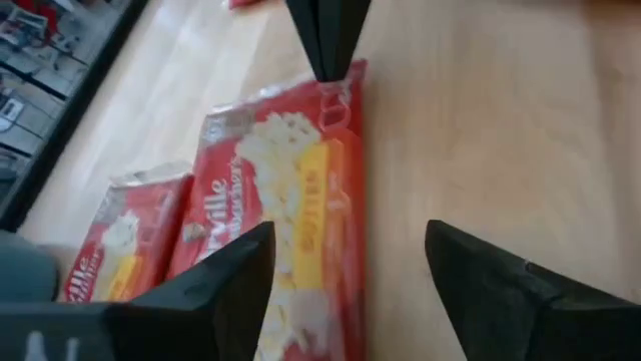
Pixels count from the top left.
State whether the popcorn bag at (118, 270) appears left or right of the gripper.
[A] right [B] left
B
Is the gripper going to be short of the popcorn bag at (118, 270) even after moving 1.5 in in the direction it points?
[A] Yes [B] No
A
